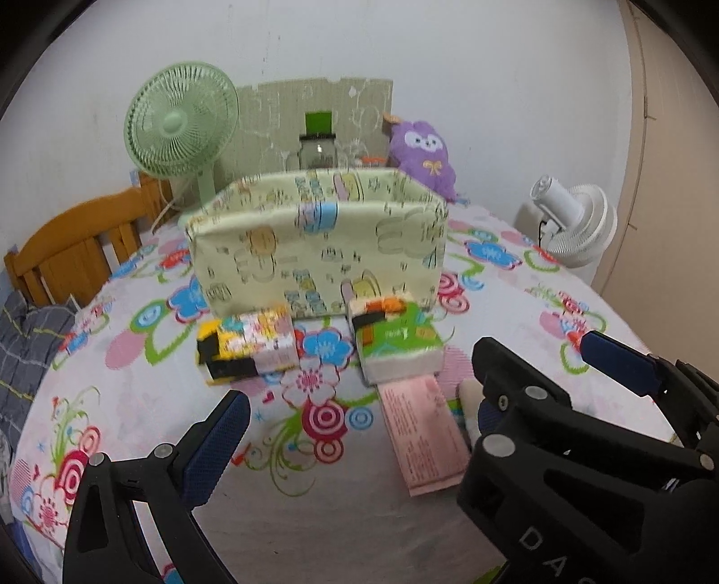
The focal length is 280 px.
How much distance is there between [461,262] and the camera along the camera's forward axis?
0.318 m

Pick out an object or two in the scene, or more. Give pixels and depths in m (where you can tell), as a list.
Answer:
- pale green fabric storage box [319,251]: 0.191 m
- pink packet [424,440]: 0.139 m
- green tissue pack [397,339]: 0.171 m
- purple plush [424,155]: 0.506 m
- wooden chair [67,251]
- green desk fan [179,128]: 0.289 m

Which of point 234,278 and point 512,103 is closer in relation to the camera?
point 234,278

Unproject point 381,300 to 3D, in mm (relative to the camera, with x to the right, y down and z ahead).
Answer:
(15, -10, 213)

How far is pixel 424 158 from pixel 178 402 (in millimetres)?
585

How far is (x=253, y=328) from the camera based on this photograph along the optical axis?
188 mm

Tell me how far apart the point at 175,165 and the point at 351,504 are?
514 millimetres

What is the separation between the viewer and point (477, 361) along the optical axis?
0.103 metres

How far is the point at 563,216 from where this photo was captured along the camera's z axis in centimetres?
58.5

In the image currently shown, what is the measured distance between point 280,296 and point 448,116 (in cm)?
66.7

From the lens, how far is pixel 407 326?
0.180m

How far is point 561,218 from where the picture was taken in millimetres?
597

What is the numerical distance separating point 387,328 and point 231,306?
125mm

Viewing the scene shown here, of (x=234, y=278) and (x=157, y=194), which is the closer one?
(x=234, y=278)

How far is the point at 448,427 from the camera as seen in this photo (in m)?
0.144

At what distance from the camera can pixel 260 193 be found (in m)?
0.287

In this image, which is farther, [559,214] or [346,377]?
[559,214]

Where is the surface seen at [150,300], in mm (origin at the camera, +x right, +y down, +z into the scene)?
(-252, -16, 258)
